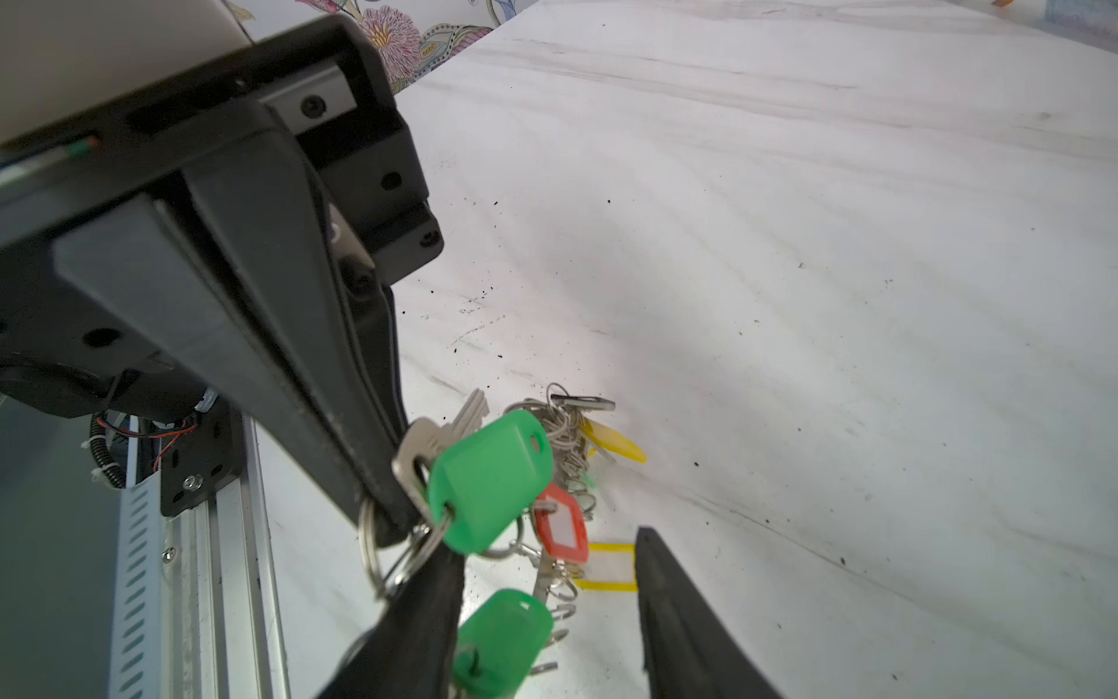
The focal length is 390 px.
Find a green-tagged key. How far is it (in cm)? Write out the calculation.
Position in the image: (491, 474)
Opposite edges: (452, 513), (540, 423)
Apparent size = √((540 - 452)² + (513 - 423)²) = 126 px
Physical size ≈ 3.0 cm
Distance = focal length · physical size / apparent size = 390 · 3.0 / 126 = 9.3 cm
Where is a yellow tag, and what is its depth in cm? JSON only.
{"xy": [607, 442], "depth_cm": 25.2}
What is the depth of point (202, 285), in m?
0.074
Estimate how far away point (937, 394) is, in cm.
22.2
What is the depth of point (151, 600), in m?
0.288
